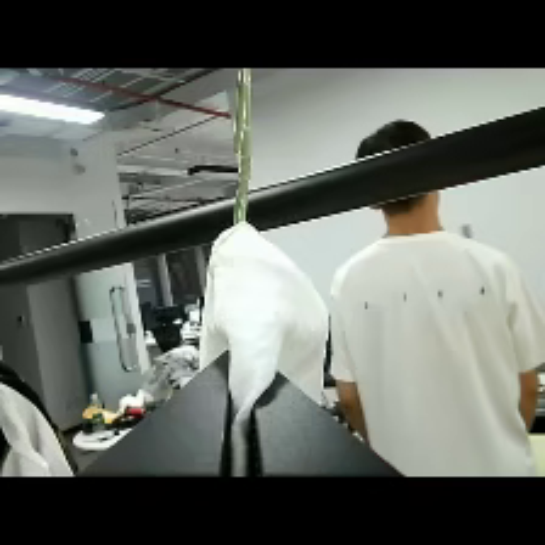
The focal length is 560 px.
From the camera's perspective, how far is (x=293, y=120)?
4.294 m

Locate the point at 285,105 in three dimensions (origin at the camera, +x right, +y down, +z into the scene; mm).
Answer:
(383, -1506, 4330)

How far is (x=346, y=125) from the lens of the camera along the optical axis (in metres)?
4.089

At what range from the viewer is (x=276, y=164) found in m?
4.316

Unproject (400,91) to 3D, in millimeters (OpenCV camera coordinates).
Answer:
(1147, -1464, 3922)

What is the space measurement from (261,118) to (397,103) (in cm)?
105.6

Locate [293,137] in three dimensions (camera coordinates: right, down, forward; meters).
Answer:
(0.434, -1.246, 4.278)

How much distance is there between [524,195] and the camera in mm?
3297

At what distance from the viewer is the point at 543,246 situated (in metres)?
3.228

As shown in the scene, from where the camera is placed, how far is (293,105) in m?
4.306

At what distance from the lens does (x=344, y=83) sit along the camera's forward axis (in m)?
4.138

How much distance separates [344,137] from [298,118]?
42.2 centimetres

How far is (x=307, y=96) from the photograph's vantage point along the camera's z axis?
4259 millimetres

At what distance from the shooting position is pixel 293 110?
4.302m
